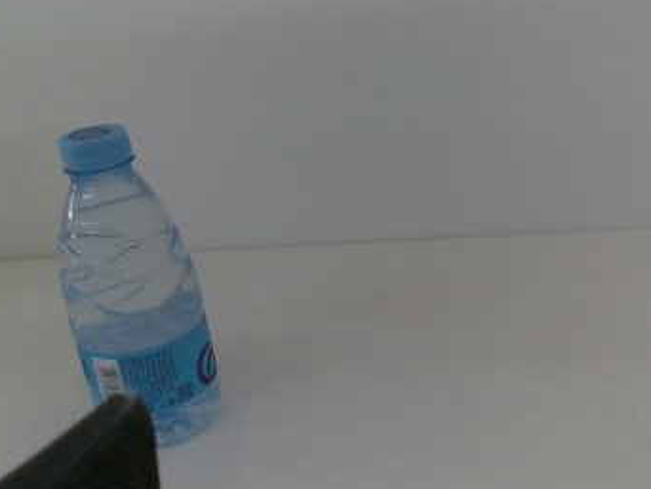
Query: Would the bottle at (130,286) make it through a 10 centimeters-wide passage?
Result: Yep
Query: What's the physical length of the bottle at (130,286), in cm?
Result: 16.3
